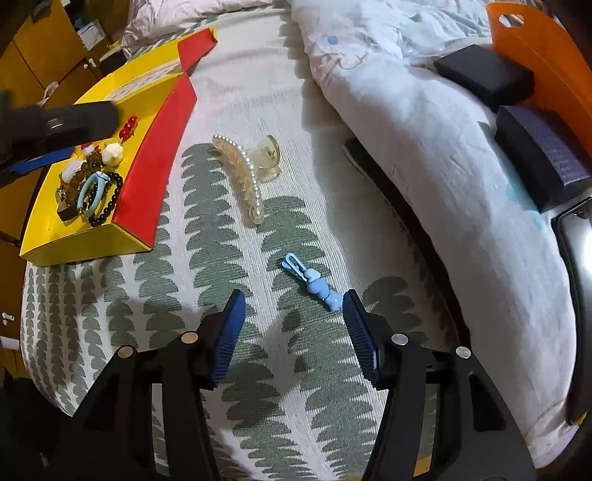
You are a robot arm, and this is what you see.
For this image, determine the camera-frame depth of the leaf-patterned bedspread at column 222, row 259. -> around 183 mm
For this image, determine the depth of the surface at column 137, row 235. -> around 161 mm
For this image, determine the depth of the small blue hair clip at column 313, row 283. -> around 163 mm
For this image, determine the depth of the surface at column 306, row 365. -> around 152 mm
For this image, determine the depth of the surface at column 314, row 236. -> around 194 mm
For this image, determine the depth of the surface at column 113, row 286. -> around 183 mm
